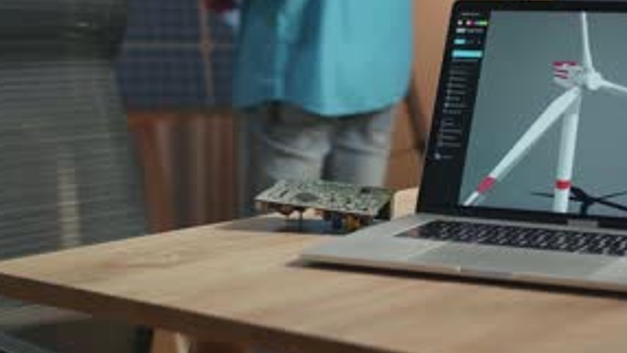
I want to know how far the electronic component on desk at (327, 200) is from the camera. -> The distance from the camera to the electronic component on desk at (327, 200) is 196.9 cm.
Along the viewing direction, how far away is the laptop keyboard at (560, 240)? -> Relative to the camera, the laptop keyboard at (560, 240) sits at a depth of 183.8 cm.
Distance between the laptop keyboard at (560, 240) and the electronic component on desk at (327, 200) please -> Straight-line distance, the laptop keyboard at (560, 240) to the electronic component on desk at (327, 200): 25.2 cm.
